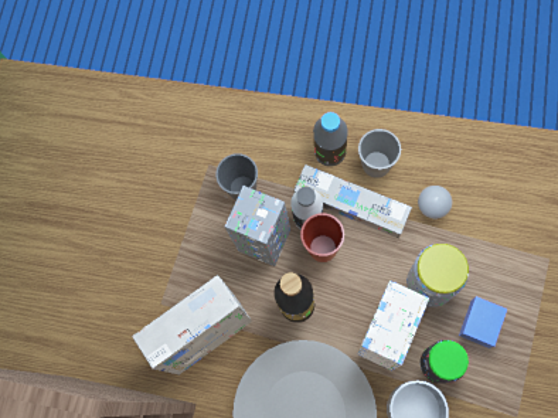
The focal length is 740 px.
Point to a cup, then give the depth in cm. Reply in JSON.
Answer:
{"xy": [322, 237], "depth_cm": 130.3}

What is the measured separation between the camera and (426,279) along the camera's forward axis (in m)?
1.13

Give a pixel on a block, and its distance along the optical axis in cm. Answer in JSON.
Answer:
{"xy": [483, 322], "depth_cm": 121.3}

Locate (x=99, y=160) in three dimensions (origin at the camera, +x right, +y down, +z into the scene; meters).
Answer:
(-0.333, -0.090, 1.372)

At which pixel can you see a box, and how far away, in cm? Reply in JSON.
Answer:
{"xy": [393, 326], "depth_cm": 108.6}

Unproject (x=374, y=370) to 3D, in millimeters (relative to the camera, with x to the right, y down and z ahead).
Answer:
(156, 263, 1247)

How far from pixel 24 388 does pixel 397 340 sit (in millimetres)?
544

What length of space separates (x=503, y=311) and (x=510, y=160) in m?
0.27

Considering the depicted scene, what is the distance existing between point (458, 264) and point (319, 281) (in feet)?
0.83

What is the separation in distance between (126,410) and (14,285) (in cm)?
59.0

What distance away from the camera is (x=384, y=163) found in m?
1.33

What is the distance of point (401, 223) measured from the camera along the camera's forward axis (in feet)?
4.16

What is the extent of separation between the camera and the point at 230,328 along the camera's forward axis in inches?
46.94

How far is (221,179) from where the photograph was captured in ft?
4.18

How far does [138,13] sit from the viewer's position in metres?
2.50

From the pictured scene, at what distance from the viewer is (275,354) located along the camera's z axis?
1249 millimetres

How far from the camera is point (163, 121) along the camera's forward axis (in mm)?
1384
